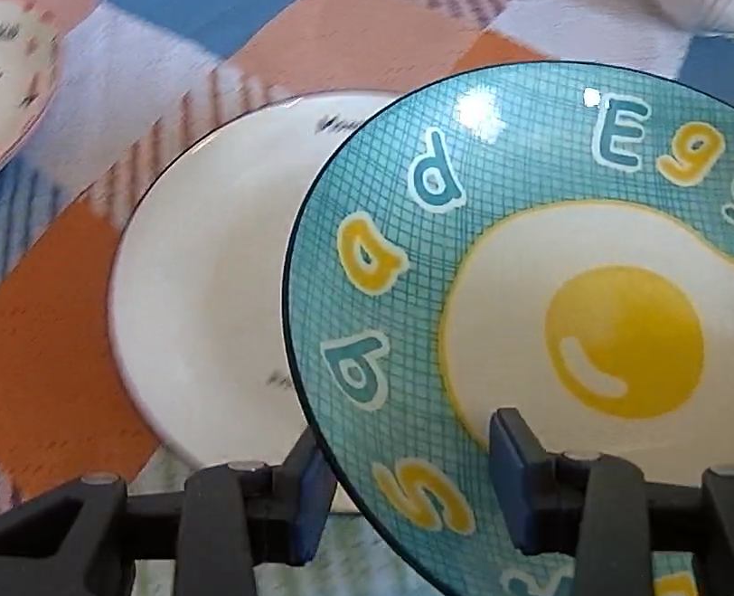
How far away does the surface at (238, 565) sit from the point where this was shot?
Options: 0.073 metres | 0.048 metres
0.073 metres
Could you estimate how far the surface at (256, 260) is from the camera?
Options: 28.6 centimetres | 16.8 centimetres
28.6 centimetres
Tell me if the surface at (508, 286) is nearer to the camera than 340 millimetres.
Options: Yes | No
Yes
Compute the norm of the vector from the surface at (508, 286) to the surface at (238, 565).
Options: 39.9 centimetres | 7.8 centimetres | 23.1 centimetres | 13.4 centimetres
13.4 centimetres
